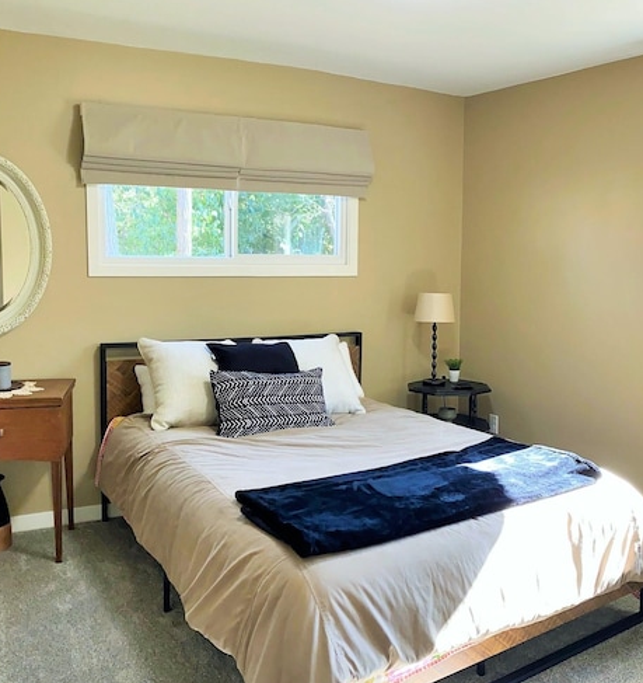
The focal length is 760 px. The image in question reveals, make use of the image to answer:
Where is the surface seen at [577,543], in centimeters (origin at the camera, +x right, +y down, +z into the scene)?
(86, 68, 250)

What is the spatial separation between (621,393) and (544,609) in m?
1.91

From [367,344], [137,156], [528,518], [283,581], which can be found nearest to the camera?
[283,581]

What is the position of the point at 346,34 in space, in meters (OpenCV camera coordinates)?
(0.12, -1.44, 3.59)

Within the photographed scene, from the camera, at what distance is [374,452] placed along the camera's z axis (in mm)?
3185

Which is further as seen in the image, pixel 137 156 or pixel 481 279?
pixel 481 279

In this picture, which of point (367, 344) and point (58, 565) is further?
point (367, 344)

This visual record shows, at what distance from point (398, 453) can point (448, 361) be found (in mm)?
1633

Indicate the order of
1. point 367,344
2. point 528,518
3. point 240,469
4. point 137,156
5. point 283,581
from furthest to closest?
point 367,344 > point 137,156 > point 240,469 > point 528,518 > point 283,581

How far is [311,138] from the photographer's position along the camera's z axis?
4.28 meters

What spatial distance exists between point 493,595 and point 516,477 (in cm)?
55

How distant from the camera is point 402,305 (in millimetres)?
4809

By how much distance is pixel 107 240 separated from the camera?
3923mm

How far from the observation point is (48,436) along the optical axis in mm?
3347

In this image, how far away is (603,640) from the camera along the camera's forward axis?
2.71 metres

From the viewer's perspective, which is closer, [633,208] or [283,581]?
[283,581]

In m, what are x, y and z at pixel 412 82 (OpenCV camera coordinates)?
(0.54, -1.54, 4.55)

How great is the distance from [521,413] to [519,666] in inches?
86.0

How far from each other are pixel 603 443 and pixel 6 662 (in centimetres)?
307

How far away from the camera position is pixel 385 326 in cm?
476

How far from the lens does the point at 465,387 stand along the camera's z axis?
178 inches

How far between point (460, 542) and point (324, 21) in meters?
2.35

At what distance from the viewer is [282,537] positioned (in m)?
2.22
